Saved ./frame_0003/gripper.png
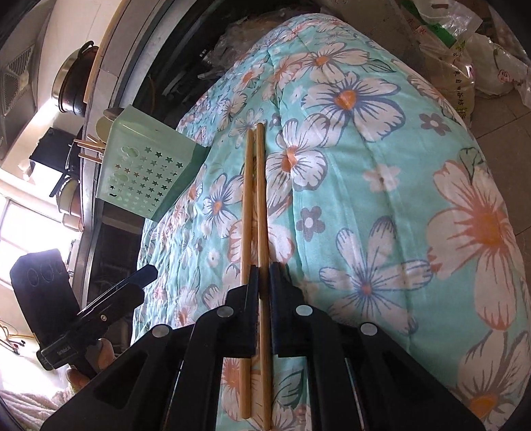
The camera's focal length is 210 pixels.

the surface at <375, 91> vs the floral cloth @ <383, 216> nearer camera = floral cloth @ <383, 216>
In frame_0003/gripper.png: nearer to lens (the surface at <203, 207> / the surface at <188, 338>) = surface at <188, 338>
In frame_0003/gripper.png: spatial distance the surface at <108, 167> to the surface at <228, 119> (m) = 0.194
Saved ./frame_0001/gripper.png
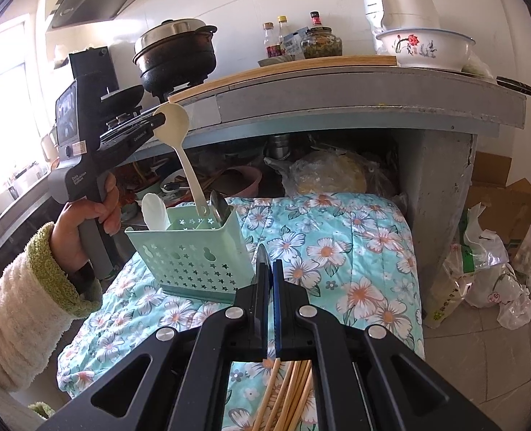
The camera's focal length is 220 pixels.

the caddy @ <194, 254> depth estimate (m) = 0.287
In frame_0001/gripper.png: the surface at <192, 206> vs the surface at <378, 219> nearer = surface at <192, 206>
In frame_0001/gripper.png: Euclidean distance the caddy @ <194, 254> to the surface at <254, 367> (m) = 0.169
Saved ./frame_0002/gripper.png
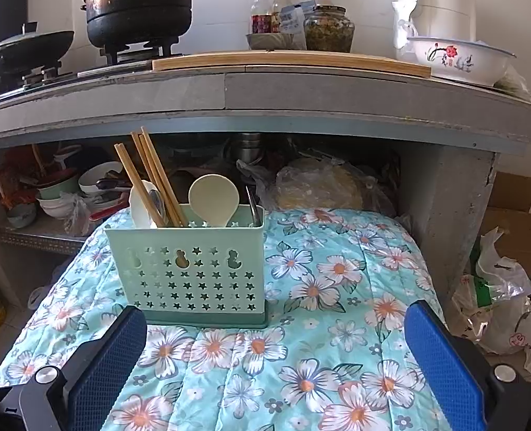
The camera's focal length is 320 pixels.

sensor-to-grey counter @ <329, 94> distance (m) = 0.444
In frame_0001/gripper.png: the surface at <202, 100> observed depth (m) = 0.372
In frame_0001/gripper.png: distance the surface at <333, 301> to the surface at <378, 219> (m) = 0.205
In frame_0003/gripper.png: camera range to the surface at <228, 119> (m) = 0.240
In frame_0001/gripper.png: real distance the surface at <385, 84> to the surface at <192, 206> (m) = 0.352
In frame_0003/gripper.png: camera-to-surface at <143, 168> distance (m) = 0.256
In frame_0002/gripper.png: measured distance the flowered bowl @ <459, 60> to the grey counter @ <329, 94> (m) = 0.242
